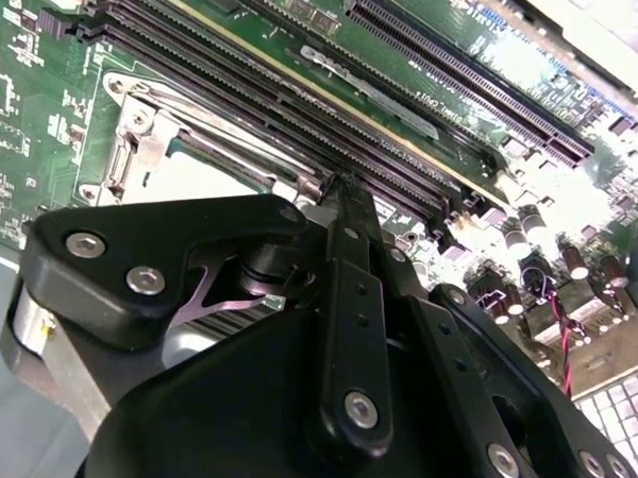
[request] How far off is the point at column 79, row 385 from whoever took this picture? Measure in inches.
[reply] 2.8 inches
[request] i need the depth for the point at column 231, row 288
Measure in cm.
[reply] 11.0 centimeters
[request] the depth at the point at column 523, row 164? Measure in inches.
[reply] 5.8 inches
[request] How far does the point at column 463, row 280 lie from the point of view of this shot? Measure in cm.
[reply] 18.7 centimeters
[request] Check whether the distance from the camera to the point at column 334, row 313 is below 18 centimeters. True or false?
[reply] true
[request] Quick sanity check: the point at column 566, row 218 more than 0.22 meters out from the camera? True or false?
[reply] false
